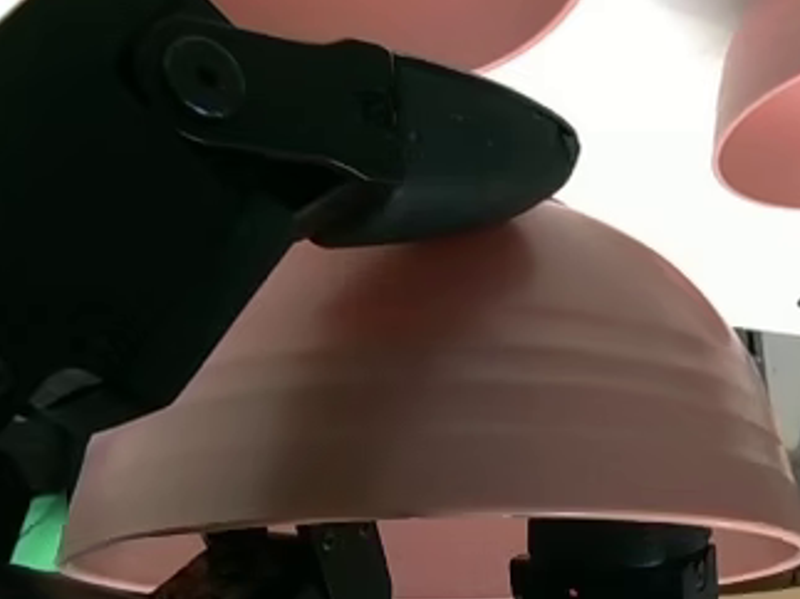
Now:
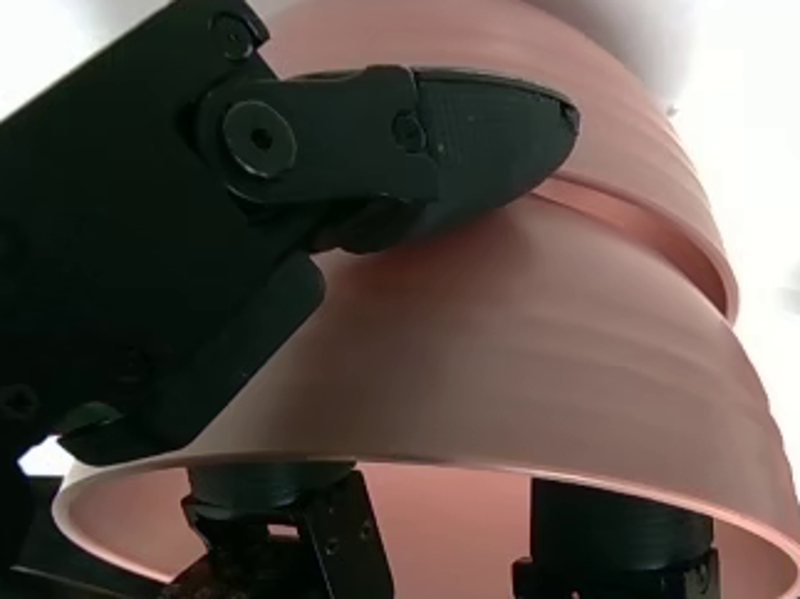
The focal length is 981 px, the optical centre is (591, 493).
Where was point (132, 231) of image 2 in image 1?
on the gripper
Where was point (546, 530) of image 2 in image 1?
on the gripper
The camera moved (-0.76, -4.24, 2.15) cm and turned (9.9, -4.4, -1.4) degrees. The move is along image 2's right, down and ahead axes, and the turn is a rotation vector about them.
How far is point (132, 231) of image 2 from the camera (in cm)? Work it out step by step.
In image 1: it moves with the camera, so can't triangulate
Estimated depth ≈ 8.3 cm
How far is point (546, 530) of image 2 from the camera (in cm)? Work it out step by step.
In image 1: it moves with the camera, so can't triangulate
Estimated depth ≈ 14.3 cm
